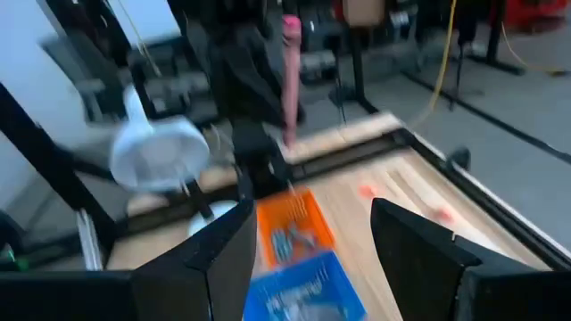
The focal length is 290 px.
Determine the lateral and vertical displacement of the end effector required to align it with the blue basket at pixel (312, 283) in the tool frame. right by 2.3 cm; down by 28.5 cm
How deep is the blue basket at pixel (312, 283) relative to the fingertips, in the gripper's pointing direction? 26.0 cm
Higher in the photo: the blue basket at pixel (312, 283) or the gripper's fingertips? the gripper's fingertips
